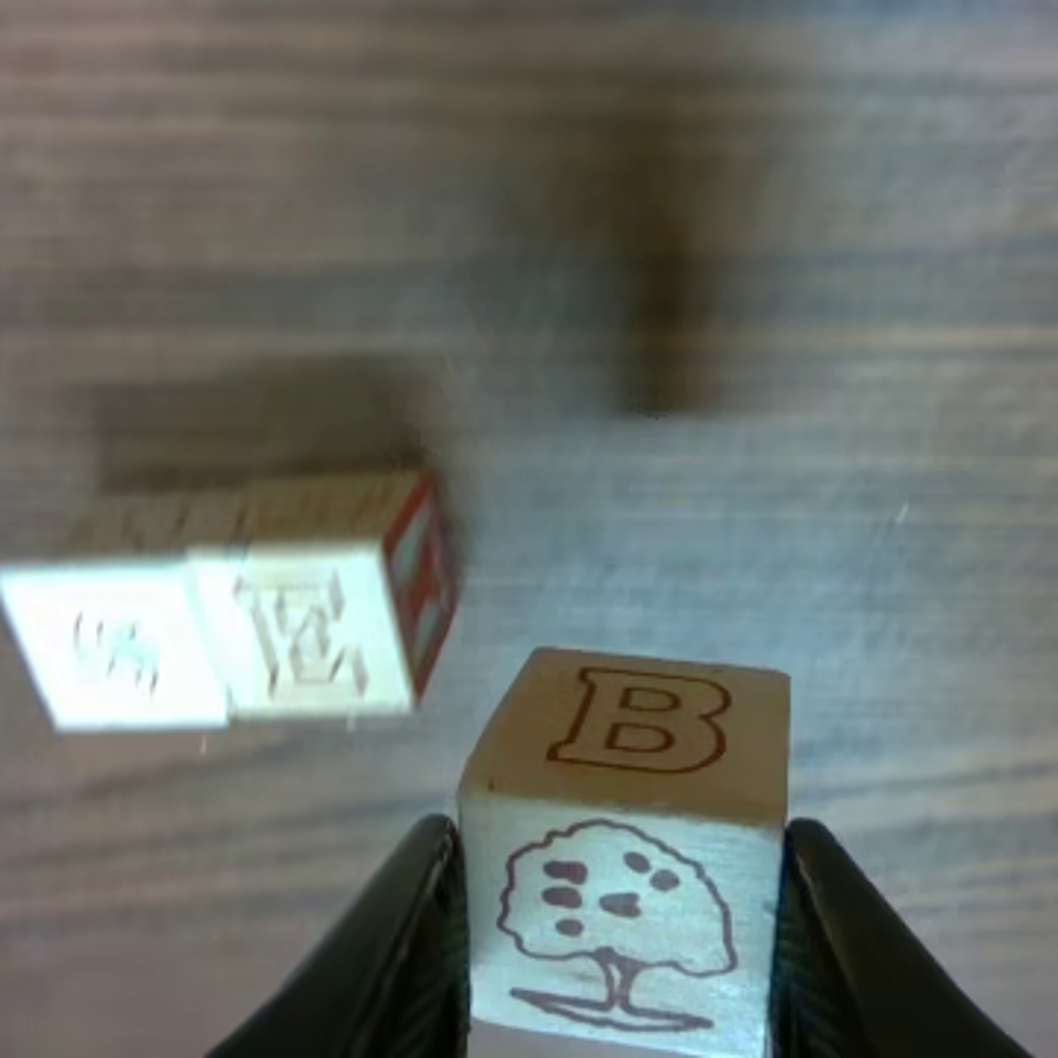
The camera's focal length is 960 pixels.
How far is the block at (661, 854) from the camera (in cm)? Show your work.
Physical span ≈ 2.9 cm
Endpoints: (461, 838), (780, 865)
Span in pixels = √((780 − 461)² + (865 − 838)²) = 320 px
Depth = focal length × physical span / span in pixels = 960 × 2.9 / 320 = 8.7 cm
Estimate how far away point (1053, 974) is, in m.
0.205
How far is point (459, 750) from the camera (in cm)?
19.0
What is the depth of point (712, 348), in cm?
15.0
